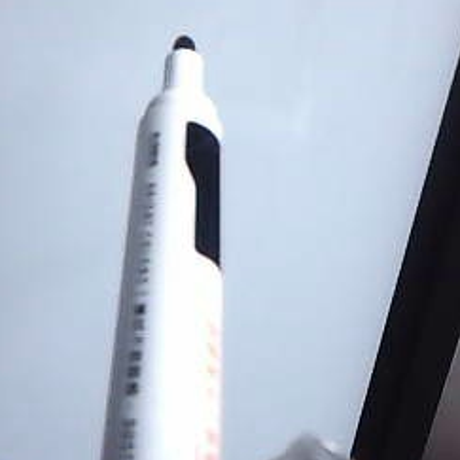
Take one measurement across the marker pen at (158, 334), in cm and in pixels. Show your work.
True size ≈ 1.4 cm
Endpoints: (117, 330), (219, 341)
Size in the image = √((219 − 117)² + (341 − 330)²) = 103 px
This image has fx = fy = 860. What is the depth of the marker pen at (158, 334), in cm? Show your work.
Distance = focal length × true size / size in the image = 860 × 1.4 / 103 = 11.7 cm
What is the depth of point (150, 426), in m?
0.10
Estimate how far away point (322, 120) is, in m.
0.44
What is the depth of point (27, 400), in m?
0.52
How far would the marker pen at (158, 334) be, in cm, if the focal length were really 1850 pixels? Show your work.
Distance = focal length × true size / size in the image = 1850 × 1.4 / 103 = 25.1 cm
